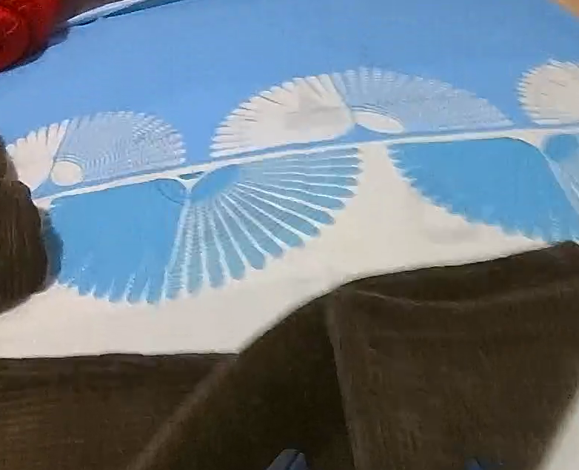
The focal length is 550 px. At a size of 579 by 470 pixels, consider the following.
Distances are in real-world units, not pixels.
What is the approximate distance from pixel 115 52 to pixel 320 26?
0.300 metres

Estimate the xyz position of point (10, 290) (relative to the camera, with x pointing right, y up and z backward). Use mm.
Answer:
(-207, -31, -369)

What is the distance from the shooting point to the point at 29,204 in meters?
0.389

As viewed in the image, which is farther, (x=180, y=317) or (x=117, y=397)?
(x=180, y=317)

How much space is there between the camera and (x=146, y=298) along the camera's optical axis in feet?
1.173

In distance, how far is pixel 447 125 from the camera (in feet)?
1.587

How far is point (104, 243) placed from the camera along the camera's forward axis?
1.346 ft

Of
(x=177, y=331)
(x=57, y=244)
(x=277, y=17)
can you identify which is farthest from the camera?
(x=277, y=17)

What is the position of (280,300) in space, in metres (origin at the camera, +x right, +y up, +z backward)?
(-0.006, -0.040, -0.340)

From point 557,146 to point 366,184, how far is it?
18.0 cm

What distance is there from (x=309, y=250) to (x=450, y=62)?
1.133 ft

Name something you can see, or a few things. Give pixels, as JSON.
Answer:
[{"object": "pants", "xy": [453, 357]}, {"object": "leg hem", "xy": [511, 298]}]

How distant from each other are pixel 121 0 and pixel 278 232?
33.70 inches

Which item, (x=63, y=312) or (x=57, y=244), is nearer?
(x=63, y=312)

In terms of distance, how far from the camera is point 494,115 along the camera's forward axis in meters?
0.492

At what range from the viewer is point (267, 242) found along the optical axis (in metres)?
0.385

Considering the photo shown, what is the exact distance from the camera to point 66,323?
0.350 meters

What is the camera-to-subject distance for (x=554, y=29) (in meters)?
0.661
